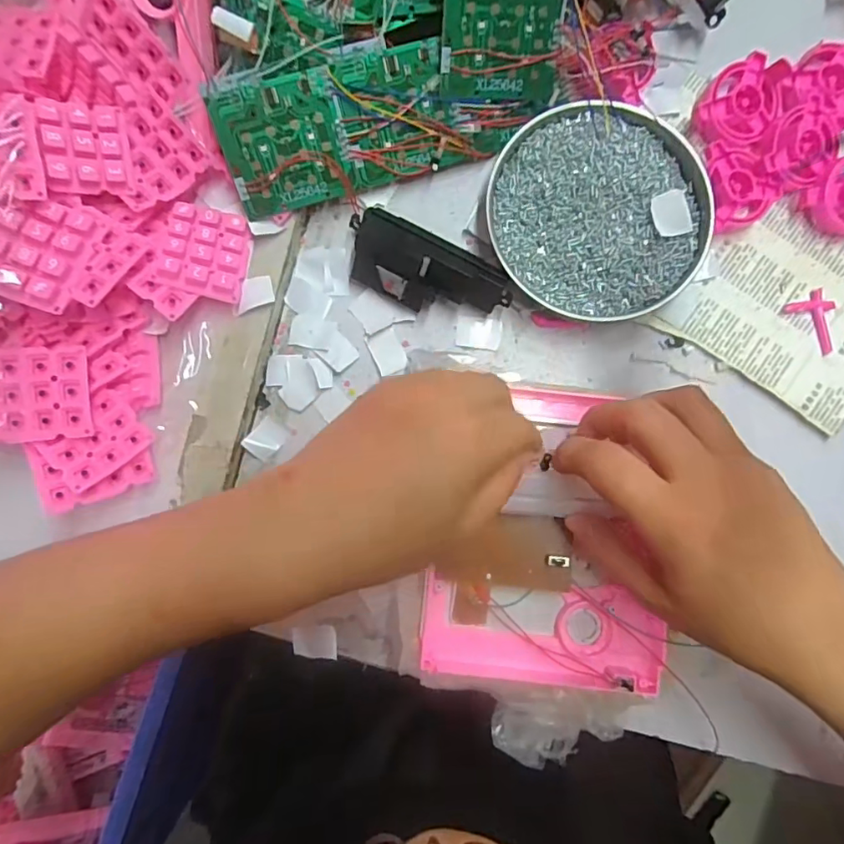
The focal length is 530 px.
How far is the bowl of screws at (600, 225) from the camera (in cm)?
33.7
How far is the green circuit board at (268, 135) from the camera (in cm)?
31.7
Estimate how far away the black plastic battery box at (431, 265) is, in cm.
33.3
